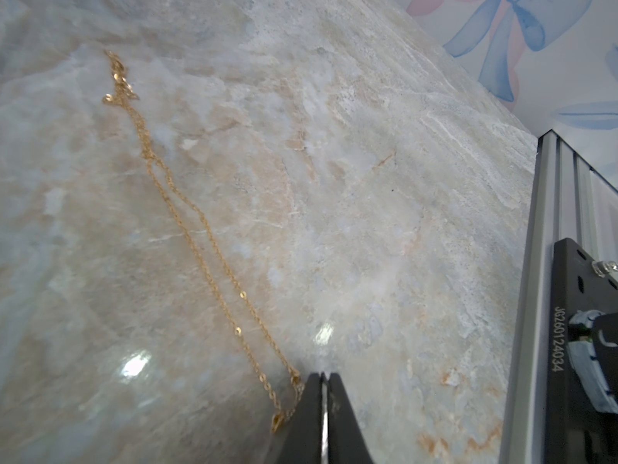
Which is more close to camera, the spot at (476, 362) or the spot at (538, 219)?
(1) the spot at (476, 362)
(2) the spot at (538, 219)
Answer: 1
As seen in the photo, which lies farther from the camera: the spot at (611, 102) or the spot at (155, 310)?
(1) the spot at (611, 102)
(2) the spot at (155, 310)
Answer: 1
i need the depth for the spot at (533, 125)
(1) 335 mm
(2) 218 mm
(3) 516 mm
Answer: 1
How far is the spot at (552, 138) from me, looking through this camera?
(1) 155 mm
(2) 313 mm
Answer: 2
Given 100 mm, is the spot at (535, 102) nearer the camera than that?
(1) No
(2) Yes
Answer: 1
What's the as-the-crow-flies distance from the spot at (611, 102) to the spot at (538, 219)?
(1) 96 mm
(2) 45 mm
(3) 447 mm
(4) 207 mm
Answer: 4
